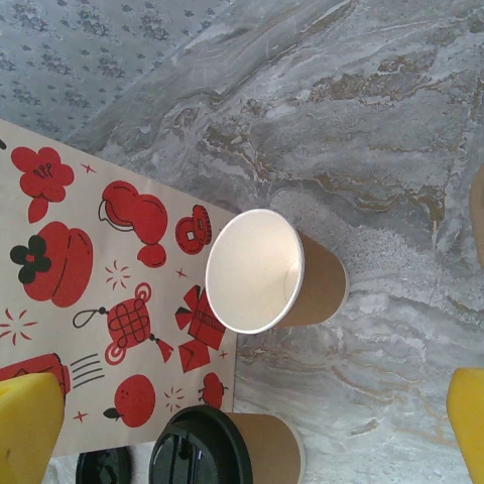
How would you describe where the black lid @ <200, 449> is, relative to the fingers, on all three gripper axes? Answer in a sentence.
Head 33 mm left, 153 mm down and 100 mm forward.
